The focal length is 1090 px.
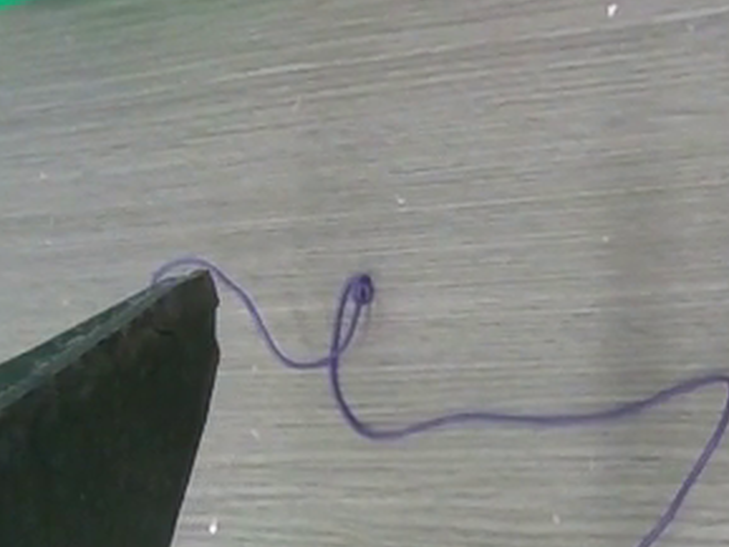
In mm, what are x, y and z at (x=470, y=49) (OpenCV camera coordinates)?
(35, -74, 354)

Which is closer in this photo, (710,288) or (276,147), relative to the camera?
(710,288)

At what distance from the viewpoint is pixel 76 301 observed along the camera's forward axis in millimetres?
411

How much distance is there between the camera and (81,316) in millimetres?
410

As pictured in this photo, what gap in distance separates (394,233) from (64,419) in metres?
0.251

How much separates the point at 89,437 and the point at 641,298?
23.0 centimetres

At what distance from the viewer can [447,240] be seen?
1.149ft

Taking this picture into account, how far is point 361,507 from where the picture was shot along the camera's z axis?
1.158ft

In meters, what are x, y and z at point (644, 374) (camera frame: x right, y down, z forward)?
(0.083, 0.030, 0.317)

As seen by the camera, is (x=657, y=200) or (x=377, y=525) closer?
(x=657, y=200)

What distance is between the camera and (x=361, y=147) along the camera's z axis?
368mm

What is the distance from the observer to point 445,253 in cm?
35.0

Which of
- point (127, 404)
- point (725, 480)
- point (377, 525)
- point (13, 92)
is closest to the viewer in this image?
point (127, 404)

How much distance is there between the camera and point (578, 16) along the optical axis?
0.338 m

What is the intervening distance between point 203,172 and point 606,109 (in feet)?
0.478

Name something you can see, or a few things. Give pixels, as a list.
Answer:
- purple cable [533, 417]

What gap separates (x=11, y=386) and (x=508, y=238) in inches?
9.65

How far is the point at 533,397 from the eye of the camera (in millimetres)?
332
